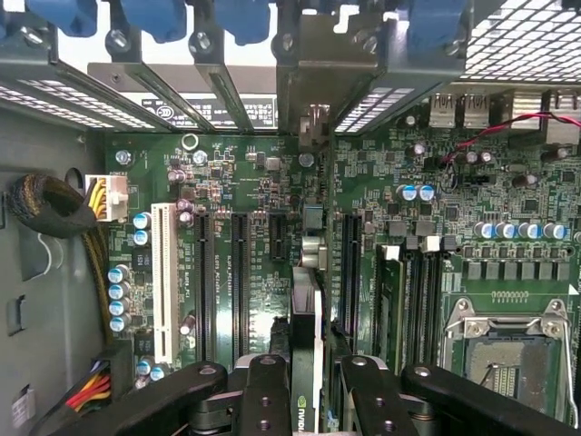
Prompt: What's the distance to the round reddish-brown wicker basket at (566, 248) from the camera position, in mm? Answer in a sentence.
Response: I can't spot any round reddish-brown wicker basket.

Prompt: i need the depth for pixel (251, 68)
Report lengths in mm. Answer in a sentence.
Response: I'd estimate 93 mm.

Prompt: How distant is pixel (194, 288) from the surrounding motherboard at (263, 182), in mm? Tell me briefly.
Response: About 71 mm apart.

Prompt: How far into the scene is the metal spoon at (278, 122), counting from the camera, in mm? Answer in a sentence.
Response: This photo doesn't show any metal spoon.

